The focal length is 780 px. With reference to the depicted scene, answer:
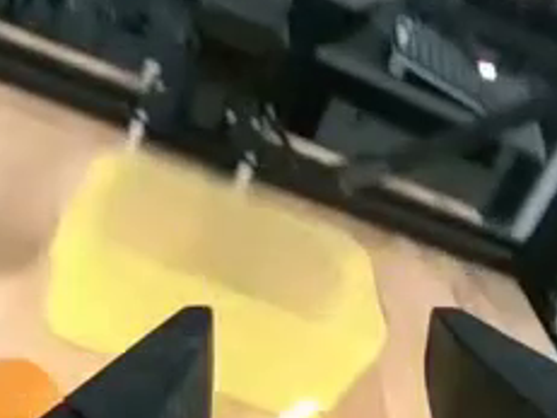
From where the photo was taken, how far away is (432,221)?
808 mm

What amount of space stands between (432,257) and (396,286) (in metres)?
0.114

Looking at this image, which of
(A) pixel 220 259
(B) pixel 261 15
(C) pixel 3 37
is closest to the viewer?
(A) pixel 220 259

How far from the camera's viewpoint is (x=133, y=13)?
287.0cm

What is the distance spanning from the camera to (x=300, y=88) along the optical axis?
3.774 ft

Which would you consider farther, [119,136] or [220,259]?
[119,136]

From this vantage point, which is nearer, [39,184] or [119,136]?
[39,184]

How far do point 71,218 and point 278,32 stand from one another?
0.352m

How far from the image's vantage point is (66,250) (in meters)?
0.394

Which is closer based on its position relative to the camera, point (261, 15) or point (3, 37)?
point (261, 15)

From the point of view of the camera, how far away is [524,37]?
6.980ft

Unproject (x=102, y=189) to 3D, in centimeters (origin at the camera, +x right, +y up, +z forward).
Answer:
(-10.7, 1.2, 47.0)

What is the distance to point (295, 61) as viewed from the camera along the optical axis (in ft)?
3.750

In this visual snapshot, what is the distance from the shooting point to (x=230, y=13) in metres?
0.694

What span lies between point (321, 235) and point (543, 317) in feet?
1.023

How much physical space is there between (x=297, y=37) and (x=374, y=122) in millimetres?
166

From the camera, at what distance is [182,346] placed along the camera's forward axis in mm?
91

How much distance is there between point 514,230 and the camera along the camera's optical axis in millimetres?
843

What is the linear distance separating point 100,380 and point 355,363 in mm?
347

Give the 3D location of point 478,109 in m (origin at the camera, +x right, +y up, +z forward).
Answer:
(0.288, 0.143, 1.145)

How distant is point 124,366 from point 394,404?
0.438m

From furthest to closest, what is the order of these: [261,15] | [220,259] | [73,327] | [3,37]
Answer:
[3,37] > [261,15] > [220,259] > [73,327]

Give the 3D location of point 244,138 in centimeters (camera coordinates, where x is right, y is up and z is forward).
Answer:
(-3.4, 6.8, 76.4)
